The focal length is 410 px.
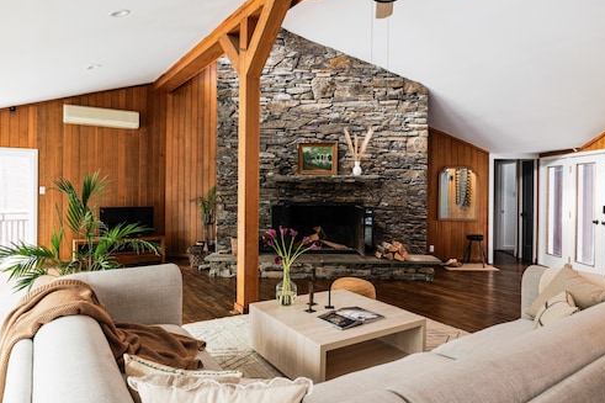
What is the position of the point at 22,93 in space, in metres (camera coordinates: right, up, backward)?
(-3.66, 1.42, -5.27)

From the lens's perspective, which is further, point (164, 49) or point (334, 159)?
point (334, 159)

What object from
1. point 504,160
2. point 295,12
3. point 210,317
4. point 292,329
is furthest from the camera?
point 504,160

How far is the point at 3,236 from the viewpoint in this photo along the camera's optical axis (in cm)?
674

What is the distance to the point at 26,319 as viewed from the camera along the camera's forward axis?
1.66m

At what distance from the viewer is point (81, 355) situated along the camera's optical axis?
1.20 m

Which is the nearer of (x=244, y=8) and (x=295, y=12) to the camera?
(x=244, y=8)

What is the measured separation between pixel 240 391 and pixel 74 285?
57.5 inches

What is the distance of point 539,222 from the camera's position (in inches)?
279

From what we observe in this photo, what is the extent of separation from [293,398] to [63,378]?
593 millimetres

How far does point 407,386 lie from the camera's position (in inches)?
42.2

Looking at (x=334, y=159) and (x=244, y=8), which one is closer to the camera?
(x=244, y=8)

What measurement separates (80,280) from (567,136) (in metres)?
6.32

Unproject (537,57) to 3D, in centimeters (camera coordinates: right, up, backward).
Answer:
(246, 151, -429)

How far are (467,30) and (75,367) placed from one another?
176 inches

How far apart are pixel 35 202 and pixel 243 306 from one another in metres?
4.14

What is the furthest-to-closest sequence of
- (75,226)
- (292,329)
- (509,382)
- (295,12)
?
(295,12) → (75,226) → (292,329) → (509,382)

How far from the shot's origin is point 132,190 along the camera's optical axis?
696 cm

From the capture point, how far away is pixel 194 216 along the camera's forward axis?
725 cm

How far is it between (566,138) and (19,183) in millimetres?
8256

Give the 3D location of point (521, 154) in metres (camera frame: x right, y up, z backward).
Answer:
(3.75, 0.81, -7.06)

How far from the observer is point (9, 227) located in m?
6.77

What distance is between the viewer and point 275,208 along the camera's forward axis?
5.98 m
